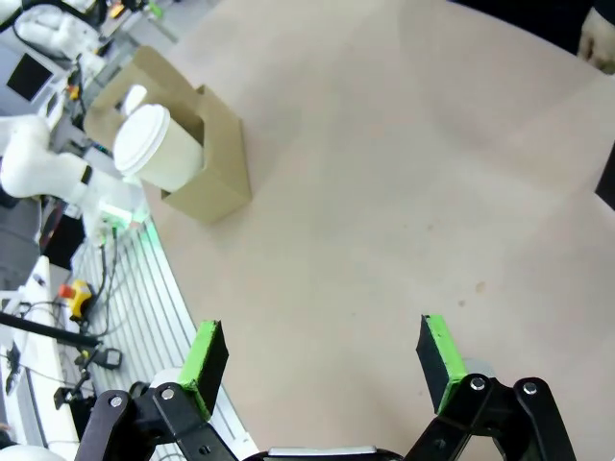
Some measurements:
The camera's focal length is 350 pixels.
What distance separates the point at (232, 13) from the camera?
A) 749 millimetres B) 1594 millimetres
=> A) 749 millimetres
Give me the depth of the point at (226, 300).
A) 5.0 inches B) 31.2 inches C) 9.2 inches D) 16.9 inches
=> D) 16.9 inches
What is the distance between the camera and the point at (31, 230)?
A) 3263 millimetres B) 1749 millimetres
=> A) 3263 millimetres
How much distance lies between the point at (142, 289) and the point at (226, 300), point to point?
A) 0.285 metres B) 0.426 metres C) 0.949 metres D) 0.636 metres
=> B) 0.426 metres
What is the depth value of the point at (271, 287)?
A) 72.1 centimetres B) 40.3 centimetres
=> B) 40.3 centimetres
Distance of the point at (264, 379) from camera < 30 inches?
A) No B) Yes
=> B) Yes
